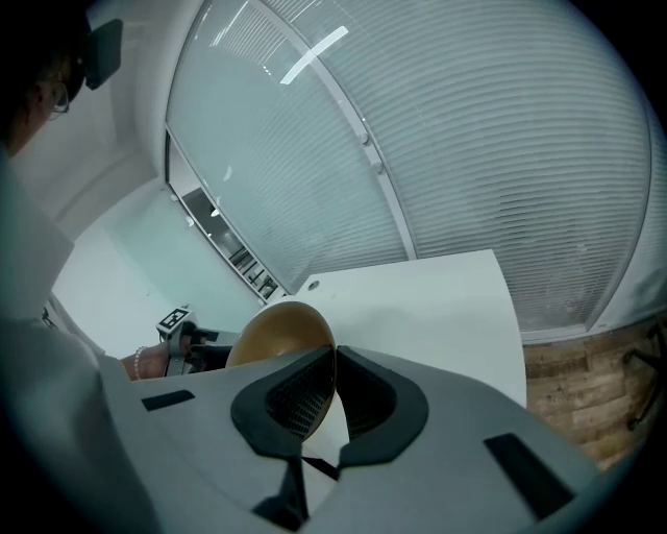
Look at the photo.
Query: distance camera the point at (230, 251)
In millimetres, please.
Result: 2225
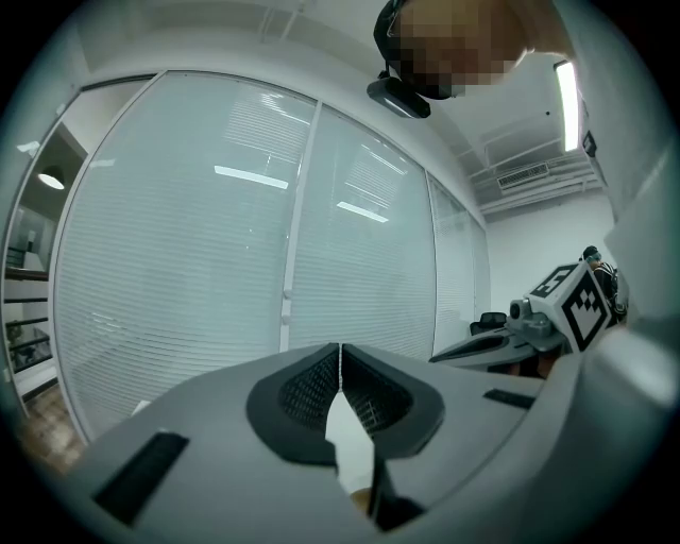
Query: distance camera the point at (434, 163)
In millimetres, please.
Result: 1583
